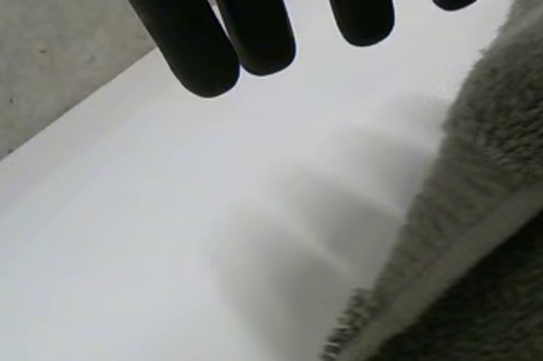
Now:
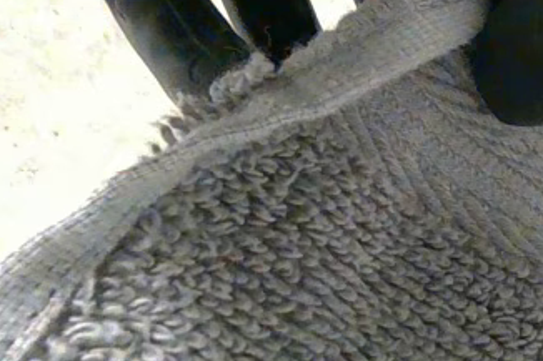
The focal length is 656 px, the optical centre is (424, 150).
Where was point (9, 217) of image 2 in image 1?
out of view
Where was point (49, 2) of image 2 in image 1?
out of view
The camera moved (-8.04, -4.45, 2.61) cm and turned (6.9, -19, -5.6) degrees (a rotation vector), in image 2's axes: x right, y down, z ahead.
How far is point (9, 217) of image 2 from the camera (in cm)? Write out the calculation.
Same point in image 1: out of view, so can't triangulate
Depth ≈ 52.4 cm
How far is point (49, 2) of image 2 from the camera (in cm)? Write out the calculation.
Same point in image 1: out of view, so can't triangulate
Depth ≈ 50.9 cm
